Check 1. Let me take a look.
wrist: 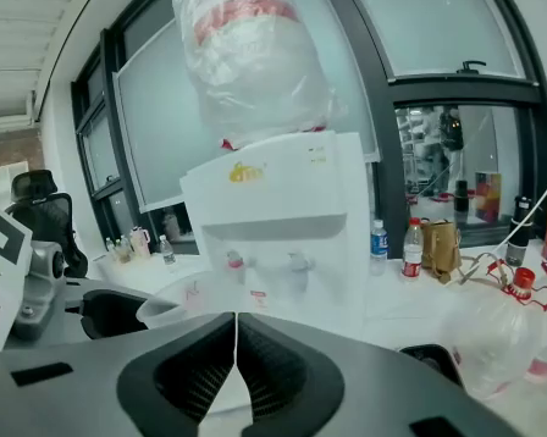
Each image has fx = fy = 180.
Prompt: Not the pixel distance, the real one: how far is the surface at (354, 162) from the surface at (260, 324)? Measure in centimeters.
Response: 19.9 cm

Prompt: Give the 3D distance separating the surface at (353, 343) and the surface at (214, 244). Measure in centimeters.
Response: 30.3 cm

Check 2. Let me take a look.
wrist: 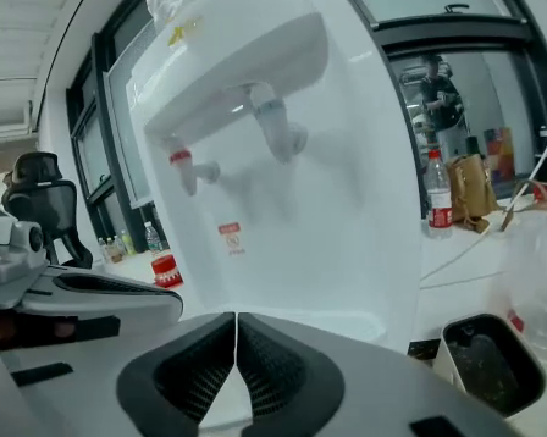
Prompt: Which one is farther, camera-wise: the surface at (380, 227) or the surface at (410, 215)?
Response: The surface at (380, 227)

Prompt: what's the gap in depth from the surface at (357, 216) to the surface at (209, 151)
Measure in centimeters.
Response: 4.1 cm

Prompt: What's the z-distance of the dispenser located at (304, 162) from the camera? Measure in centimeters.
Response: 17.5 cm

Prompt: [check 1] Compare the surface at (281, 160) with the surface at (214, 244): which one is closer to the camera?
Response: The surface at (281, 160)

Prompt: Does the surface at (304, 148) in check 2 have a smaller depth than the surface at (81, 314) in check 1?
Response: No

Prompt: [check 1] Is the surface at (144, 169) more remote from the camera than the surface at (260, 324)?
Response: Yes

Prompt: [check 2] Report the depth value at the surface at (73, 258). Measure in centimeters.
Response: 77.5 cm

